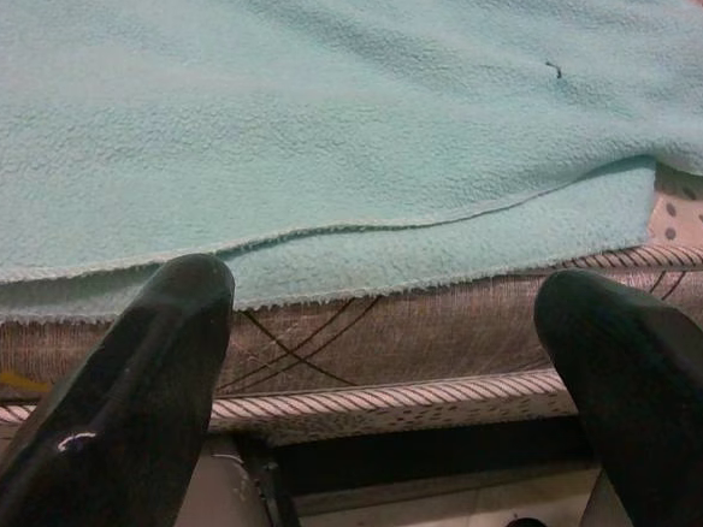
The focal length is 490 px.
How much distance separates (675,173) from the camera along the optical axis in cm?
25.5

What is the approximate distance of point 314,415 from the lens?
8.77 inches

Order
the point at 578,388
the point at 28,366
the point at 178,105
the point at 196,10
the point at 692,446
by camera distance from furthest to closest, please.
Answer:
the point at 196,10 > the point at 178,105 > the point at 28,366 > the point at 578,388 > the point at 692,446

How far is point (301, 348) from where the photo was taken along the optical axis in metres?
0.19

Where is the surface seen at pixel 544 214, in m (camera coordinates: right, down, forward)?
(0.083, -0.021, 0.206)

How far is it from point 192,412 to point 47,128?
15.0 cm

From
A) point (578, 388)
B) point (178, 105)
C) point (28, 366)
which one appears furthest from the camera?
point (178, 105)

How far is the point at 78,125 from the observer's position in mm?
180

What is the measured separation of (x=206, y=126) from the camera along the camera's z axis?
0.19m

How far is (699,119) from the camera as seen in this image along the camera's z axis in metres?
0.26

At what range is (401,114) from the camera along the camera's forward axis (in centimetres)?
21.9

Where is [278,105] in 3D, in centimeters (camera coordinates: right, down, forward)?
(-3.1, -6.8, 20.8)

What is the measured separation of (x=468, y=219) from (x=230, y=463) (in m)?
0.17

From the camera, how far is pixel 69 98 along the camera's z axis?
0.611 feet

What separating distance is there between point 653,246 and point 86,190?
238 millimetres

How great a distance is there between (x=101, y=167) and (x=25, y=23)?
8.7cm

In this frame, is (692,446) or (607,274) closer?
(692,446)

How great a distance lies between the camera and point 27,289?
15.1cm

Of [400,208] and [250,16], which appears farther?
[250,16]

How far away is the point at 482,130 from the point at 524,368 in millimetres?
118

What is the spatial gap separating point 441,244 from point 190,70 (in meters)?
0.13

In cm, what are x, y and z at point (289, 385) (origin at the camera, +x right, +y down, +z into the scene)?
(-2.6, 5.2, 20.7)

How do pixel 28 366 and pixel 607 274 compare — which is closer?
pixel 28 366
